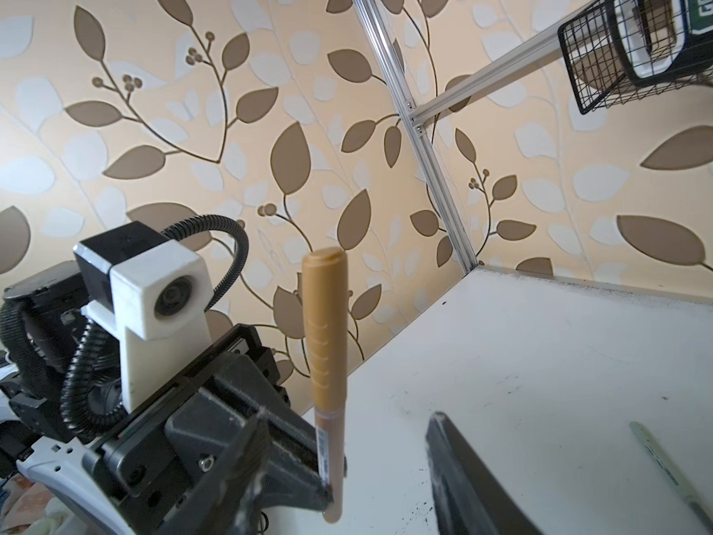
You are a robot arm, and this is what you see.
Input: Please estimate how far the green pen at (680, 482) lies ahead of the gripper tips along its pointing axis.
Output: about 0.114 metres
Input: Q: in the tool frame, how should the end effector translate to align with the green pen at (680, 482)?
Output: 0.332 metres right; 0.228 metres down
